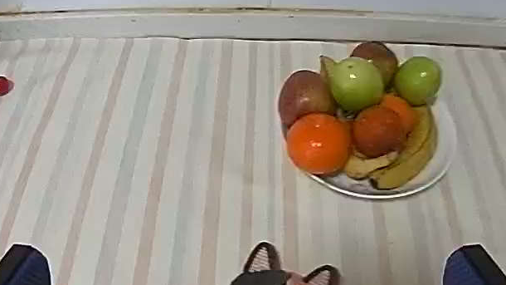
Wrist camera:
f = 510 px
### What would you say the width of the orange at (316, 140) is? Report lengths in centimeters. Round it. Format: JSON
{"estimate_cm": 6}

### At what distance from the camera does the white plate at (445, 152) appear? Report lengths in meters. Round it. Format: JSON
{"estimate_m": 0.54}

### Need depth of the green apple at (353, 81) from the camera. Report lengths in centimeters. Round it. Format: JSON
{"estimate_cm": 51}

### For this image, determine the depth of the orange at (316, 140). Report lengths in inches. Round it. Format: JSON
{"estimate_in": 19}

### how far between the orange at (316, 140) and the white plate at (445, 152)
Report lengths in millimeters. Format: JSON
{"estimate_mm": 167}

